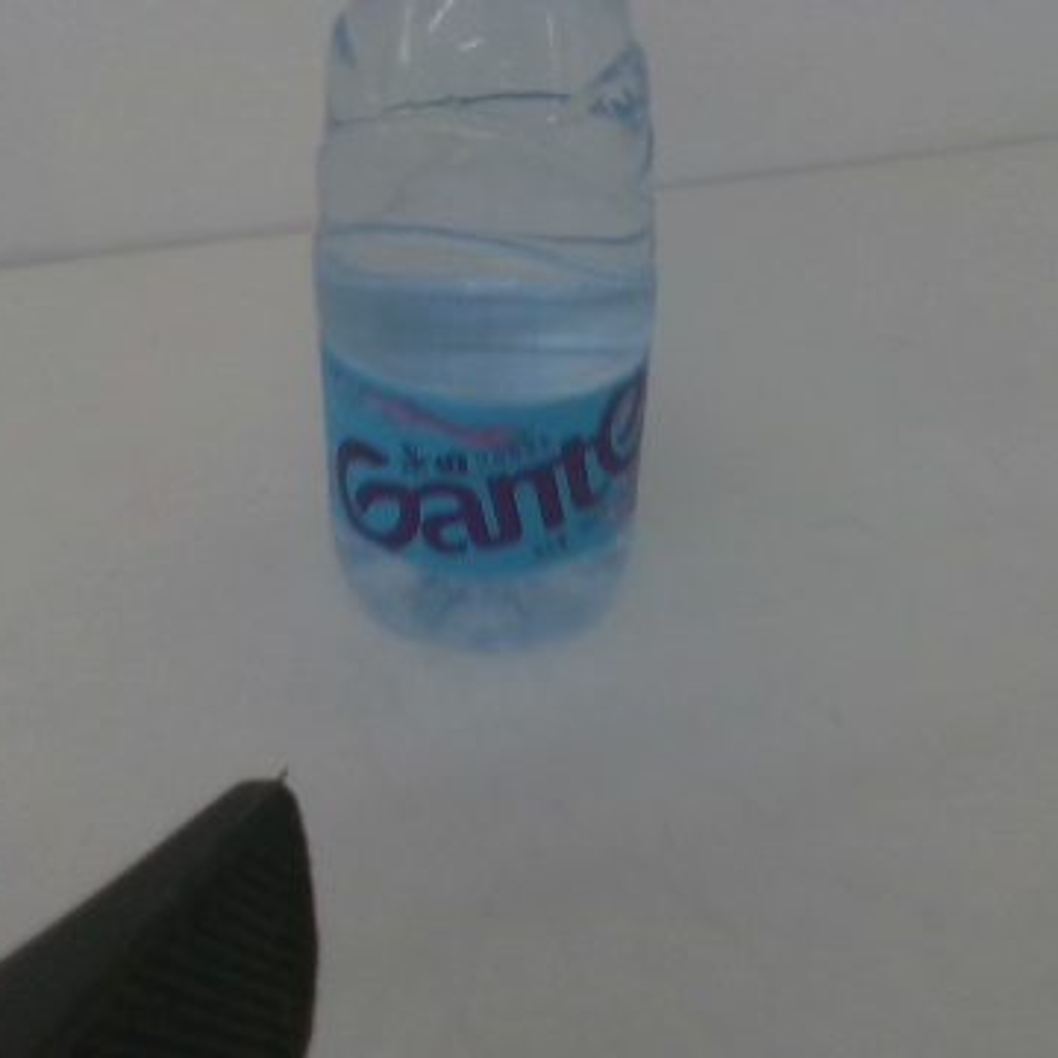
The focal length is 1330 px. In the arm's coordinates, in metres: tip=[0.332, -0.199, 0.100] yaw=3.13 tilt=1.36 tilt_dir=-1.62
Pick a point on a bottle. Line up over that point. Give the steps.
Bottle: at (483, 412)
Going straight down, the gripper lands: below the picture
Error right in the picture: about -0.031 m
Error up in the picture: about 0.129 m
Picture right, in the arm's axes = (cos(yaw), sin(yaw)) = (cos(3.13), sin(3.13)) = (-1.000, 0.012)
Picture up, in the arm's axes = (-sin(yaw), cos(yaw)) = (-0.012, -1.000)
Move = error right * picture right + error up * picture up = -0.031 * (-1.000, 0.012) + 0.129 * (-0.012, -1.000) = (0.029, -0.129) m
New position = tip + move = (0.332, -0.199) + (0.029, -0.129) = (0.361, -0.328) m
Distance to move = sqrt(0.029^2 + (-0.129)^2) = 0.132 m
Lined up already (within 0.02 m)? 0.132 >= 0.02, so no
